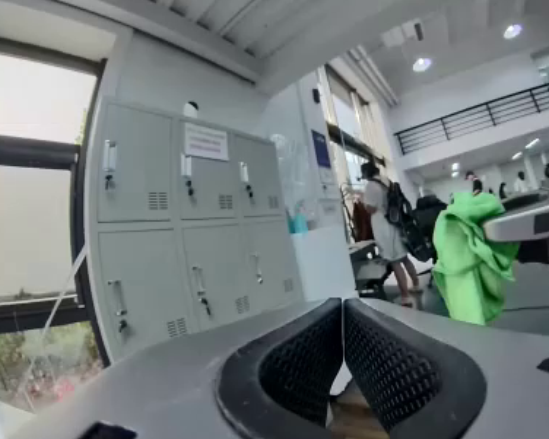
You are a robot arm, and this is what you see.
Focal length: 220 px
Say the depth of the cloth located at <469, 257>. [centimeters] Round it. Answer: 17cm
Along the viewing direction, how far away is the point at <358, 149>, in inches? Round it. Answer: 157in
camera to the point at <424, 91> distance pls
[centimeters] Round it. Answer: 461cm
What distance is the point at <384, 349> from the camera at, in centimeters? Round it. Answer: 8cm
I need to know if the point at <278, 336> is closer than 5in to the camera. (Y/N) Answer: Y
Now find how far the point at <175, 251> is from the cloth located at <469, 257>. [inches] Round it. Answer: 35in
